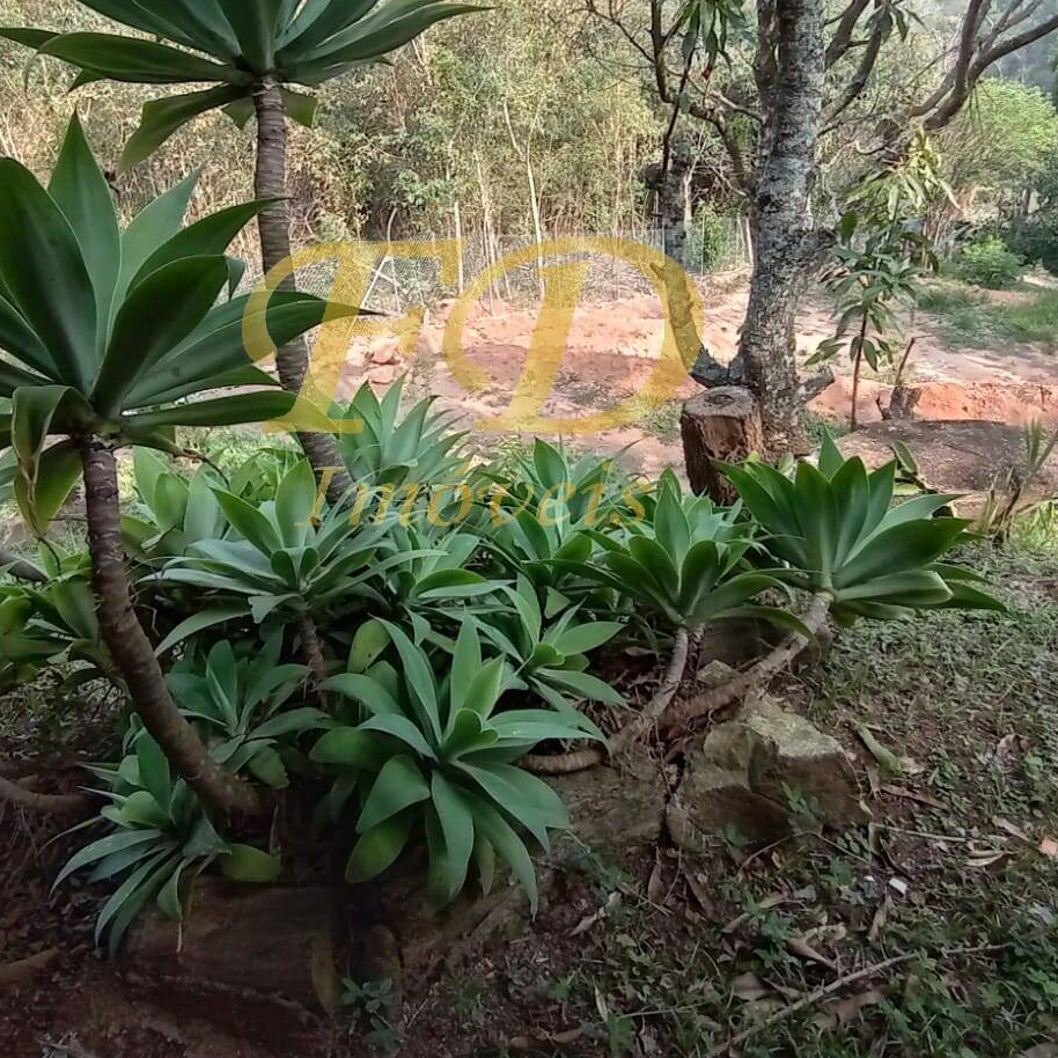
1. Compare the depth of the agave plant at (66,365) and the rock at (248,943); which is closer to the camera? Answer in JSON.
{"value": "agave plant"}
